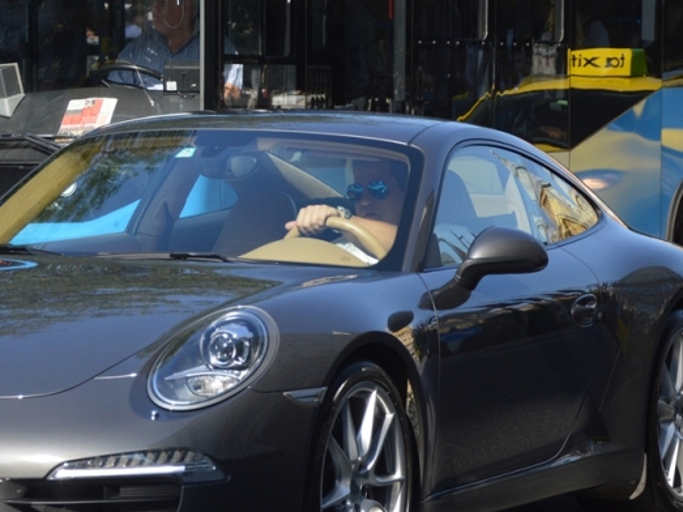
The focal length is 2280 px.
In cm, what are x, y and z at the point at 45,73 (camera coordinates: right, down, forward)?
(-139, -86, 1065)

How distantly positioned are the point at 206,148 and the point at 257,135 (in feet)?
0.52

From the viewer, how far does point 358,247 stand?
6484 millimetres

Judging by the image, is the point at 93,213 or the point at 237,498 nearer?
the point at 237,498

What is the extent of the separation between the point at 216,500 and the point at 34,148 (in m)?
5.19

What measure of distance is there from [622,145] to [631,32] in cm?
74

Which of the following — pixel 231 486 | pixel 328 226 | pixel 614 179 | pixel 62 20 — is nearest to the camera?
pixel 231 486

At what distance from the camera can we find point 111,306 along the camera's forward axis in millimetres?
5905

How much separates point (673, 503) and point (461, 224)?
4.85 ft

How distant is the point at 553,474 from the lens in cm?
698

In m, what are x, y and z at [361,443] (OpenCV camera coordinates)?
(0.05, 0.50, 6.05)

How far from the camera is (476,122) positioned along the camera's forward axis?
516 inches

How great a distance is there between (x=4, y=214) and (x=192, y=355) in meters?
1.62

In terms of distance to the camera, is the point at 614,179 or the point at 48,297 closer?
the point at 48,297

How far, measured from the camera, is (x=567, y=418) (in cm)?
702

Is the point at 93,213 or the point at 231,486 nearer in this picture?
the point at 231,486

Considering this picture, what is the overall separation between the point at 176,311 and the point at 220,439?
1.50ft

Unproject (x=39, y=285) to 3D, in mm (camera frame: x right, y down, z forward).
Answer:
(-818, 80, 6158)

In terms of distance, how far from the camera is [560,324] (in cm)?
695

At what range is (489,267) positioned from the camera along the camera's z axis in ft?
21.2

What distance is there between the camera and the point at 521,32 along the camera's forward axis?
1337cm

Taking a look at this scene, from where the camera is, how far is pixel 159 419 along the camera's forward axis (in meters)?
5.47

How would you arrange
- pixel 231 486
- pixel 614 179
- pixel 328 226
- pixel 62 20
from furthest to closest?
pixel 614 179 > pixel 62 20 > pixel 328 226 > pixel 231 486
